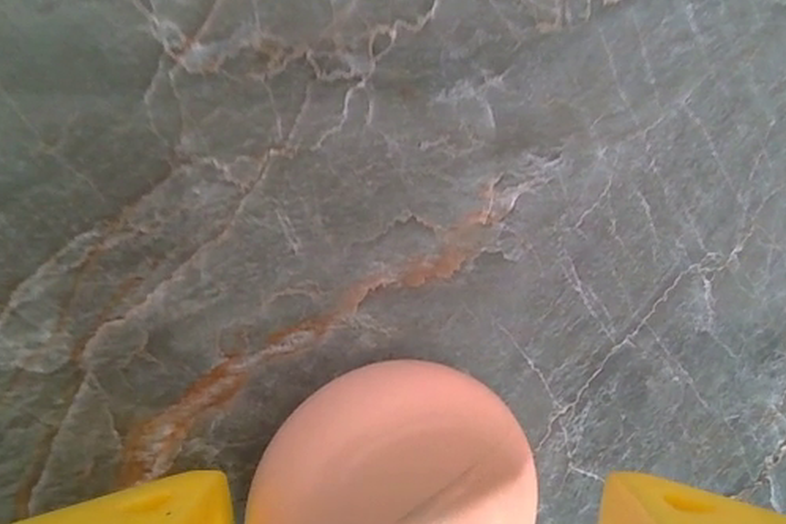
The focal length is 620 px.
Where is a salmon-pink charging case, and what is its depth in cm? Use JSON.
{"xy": [390, 513], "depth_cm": 8.9}
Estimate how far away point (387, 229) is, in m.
0.108
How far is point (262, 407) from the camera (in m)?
0.101
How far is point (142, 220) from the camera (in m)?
0.090
